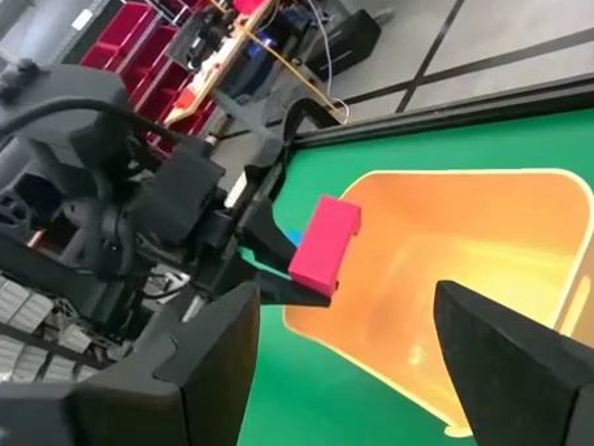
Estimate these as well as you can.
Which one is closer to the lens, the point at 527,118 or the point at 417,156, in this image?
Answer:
the point at 527,118
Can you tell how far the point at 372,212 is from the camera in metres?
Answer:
0.36 m
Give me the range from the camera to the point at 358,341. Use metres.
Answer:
0.35 m
